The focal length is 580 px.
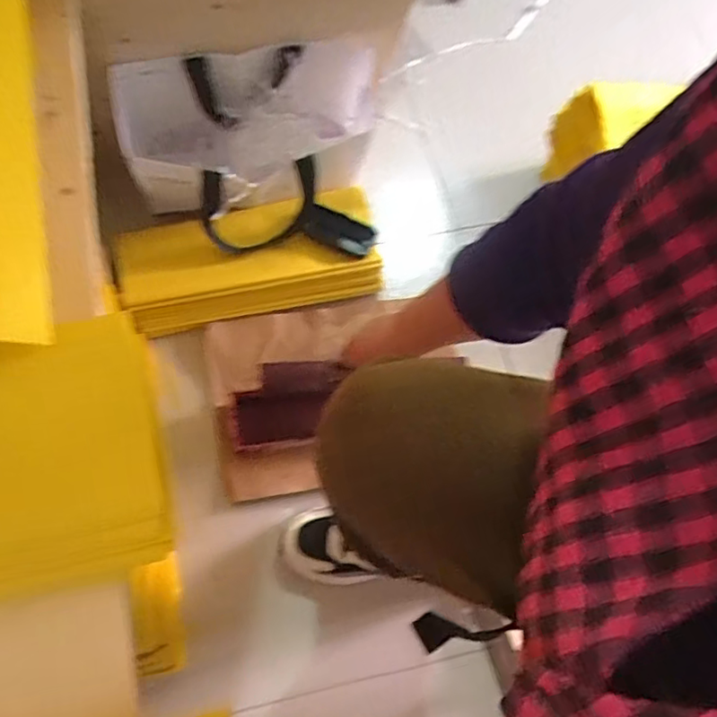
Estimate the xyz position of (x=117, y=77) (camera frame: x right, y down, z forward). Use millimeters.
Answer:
(-309, -357, 735)

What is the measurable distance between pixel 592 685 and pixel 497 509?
0.689 feet

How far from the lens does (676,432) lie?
0.21 meters

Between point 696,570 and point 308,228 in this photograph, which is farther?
point 308,228

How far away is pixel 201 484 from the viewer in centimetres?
76.1

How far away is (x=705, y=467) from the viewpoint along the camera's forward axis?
0.640ft

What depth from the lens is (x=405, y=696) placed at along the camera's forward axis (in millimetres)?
685

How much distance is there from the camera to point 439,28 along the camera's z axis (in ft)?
4.04

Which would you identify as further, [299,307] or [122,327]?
[299,307]

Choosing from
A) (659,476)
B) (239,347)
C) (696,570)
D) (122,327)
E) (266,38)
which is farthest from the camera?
(239,347)

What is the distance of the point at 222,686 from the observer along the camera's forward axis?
65.6cm

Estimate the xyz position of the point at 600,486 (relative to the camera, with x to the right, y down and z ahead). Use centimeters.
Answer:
(8.8, 4.8, 22.2)

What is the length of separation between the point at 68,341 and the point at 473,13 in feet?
4.09

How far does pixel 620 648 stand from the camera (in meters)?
0.18

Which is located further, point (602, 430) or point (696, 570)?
point (602, 430)

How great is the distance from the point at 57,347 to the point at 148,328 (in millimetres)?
493

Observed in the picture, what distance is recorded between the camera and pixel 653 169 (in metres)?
0.23

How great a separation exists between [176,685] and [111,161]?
74.9 cm

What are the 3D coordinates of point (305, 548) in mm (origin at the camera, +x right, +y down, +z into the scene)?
(-67, 236, 707)

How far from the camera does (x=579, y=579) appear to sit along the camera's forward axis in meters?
0.21

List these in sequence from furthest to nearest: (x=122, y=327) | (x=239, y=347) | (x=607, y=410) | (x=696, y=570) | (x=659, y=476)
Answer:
(x=239, y=347) → (x=122, y=327) → (x=607, y=410) → (x=659, y=476) → (x=696, y=570)

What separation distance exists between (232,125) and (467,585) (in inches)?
28.94
